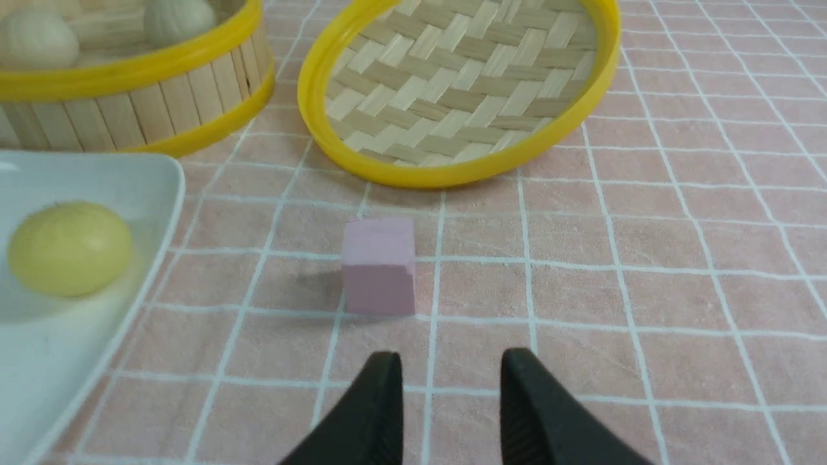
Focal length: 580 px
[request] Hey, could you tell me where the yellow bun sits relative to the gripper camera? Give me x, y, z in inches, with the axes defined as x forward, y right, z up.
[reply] 10.8, -6.6, -0.1
